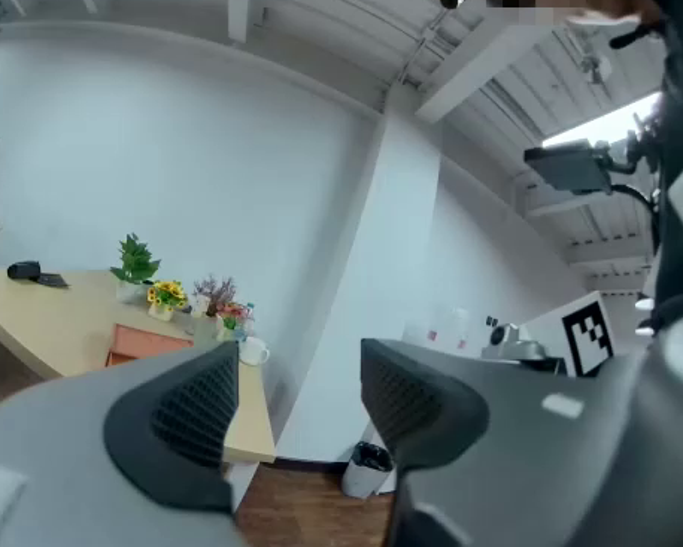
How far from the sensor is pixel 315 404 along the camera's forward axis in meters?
1.275

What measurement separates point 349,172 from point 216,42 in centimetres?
145.8

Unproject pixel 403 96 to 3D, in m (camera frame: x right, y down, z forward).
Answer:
(0.520, -1.305, 1.385)

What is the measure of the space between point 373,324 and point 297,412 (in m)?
0.688

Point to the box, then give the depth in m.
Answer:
[148,342], 0.490 m

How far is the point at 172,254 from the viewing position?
3.673 feet

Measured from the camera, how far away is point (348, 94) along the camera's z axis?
1.373 metres

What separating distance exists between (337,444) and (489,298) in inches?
73.86

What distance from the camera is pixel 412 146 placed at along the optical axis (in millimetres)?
1421

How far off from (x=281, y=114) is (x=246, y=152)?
0.398 meters

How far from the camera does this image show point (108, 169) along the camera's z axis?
2.894ft

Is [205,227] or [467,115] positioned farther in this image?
[467,115]

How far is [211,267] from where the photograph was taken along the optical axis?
3.994 ft

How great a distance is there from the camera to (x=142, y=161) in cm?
97.9

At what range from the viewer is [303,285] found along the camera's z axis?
1439 mm

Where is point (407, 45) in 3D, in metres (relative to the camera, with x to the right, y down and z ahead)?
(0.552, -1.569, 1.114)

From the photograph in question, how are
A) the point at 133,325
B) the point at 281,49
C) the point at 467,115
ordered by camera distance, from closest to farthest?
1. the point at 133,325
2. the point at 281,49
3. the point at 467,115

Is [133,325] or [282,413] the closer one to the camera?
[133,325]
